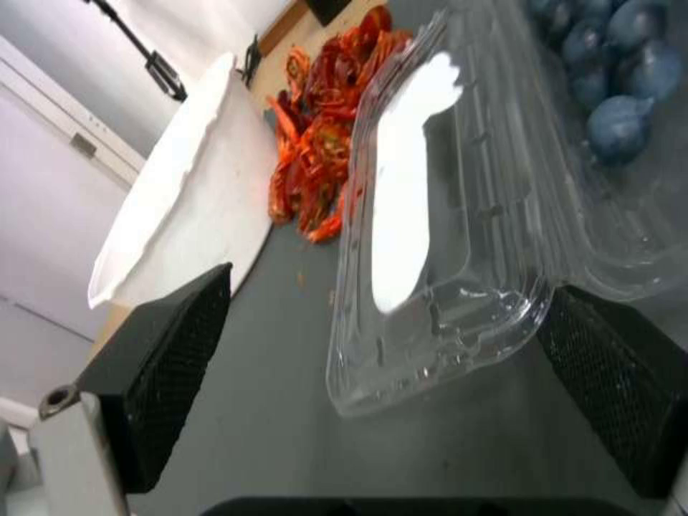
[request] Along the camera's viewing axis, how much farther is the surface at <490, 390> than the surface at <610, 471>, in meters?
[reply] 0.035 m.
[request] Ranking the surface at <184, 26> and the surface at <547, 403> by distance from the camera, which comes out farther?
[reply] The surface at <184, 26>.
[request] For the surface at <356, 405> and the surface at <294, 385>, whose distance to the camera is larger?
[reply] The surface at <294, 385>.
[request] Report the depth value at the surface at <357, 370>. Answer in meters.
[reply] 0.194 m.
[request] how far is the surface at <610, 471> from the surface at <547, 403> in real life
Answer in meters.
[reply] 0.024 m.
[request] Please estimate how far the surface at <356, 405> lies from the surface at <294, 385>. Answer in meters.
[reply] 0.058 m.
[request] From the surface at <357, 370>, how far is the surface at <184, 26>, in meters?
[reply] 0.776 m.
